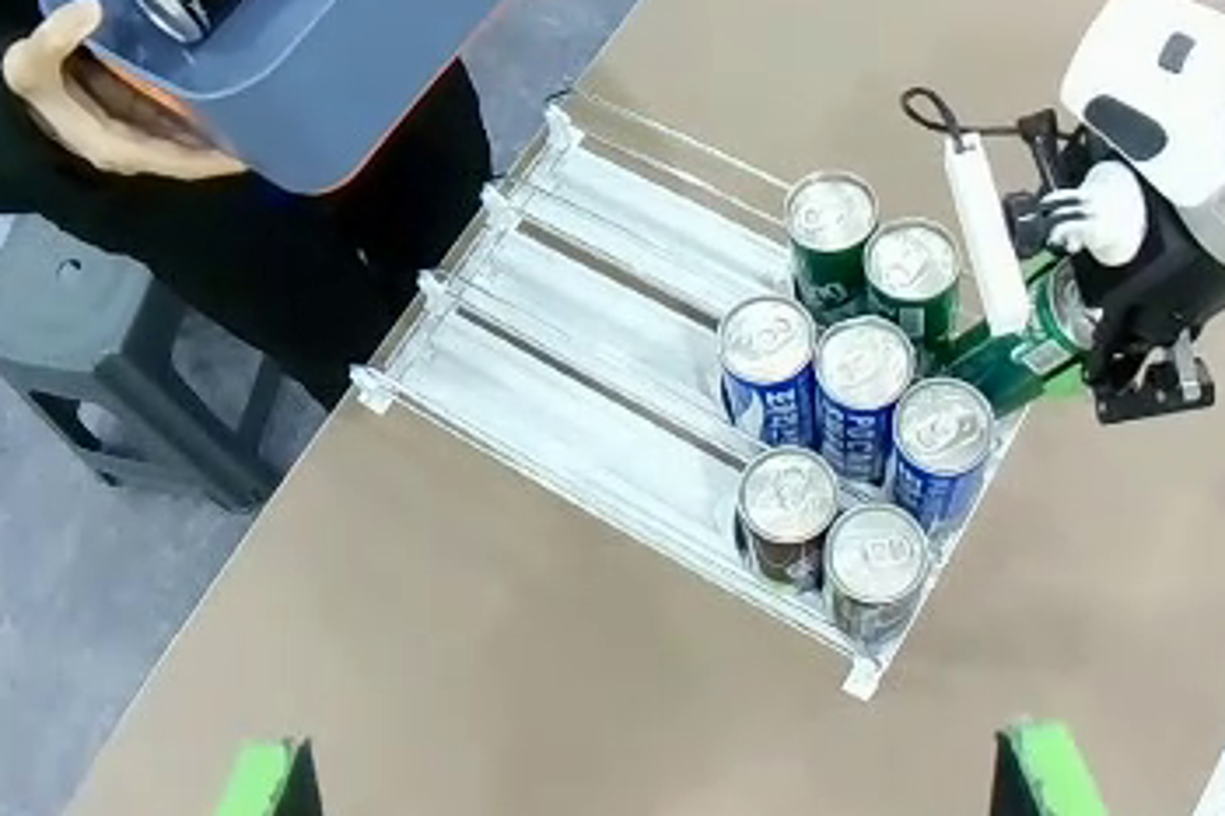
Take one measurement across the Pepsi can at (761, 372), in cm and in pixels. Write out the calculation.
True size ≈ 4.5 cm
Opposite edges: (722, 372), (810, 372)
Apparent size = 810 - 722 = 88 px
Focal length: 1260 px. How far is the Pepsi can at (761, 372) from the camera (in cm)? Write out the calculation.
Distance = focal length * true size / apparent size = 1260 * 4.5 / 88 = 64.4 cm
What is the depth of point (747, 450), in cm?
76.9
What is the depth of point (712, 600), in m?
0.742
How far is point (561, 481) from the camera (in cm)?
77.6
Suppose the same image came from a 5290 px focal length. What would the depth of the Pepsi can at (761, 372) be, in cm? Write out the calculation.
Distance = focal length * true size / apparent size = 5290 * 4.5 / 88 = 270.5 cm
